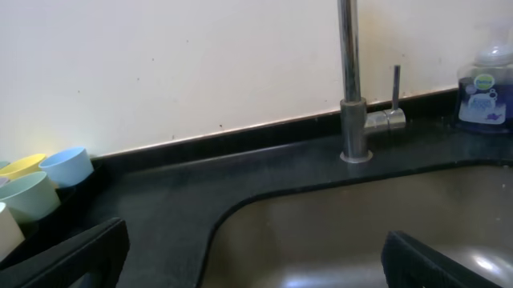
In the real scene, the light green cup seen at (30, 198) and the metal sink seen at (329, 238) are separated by 17.9 inches, point to point.
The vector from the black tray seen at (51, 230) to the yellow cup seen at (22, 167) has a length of 7.7 inches.
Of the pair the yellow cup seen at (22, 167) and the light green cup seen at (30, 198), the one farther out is the yellow cup.
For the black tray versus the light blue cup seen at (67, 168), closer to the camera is the black tray.
